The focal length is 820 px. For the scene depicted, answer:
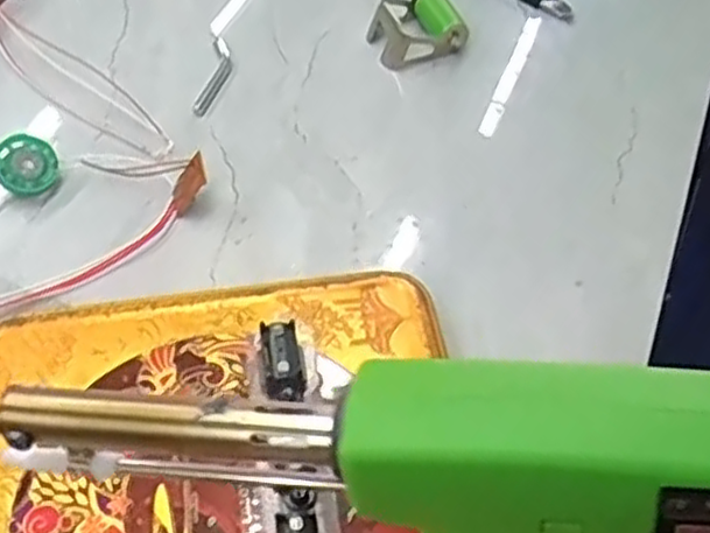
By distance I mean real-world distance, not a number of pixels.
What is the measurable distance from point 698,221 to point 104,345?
2.784 ft

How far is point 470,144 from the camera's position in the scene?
1.389ft

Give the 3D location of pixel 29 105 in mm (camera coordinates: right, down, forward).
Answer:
(-170, -84, 432)

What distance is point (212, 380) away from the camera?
1.068ft

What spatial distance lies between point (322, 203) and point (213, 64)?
11.6cm

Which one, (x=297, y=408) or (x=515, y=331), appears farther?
(x=515, y=331)

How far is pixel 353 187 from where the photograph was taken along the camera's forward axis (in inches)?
15.91

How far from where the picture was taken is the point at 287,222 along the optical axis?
1.283 ft

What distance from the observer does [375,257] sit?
1.253ft

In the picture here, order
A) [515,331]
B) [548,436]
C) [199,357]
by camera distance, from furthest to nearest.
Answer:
[515,331] → [199,357] → [548,436]

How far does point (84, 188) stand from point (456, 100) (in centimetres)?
19.8

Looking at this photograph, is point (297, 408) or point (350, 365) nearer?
point (297, 408)

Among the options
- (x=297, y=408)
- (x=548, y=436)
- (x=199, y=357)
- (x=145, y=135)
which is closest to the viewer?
(x=548, y=436)

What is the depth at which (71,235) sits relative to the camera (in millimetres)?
391

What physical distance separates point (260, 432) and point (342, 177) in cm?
25.0

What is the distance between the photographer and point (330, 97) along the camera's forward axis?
1.447ft

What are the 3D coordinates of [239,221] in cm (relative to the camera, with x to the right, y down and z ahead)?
(-5.5, -2.2, 39.3)

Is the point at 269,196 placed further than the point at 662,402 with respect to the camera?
Yes

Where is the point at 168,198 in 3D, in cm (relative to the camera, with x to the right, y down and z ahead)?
(-9.0, -3.3, 39.7)

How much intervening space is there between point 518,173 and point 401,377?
275mm

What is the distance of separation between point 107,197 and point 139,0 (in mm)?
145

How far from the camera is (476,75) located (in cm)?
45.4

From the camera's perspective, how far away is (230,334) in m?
0.340
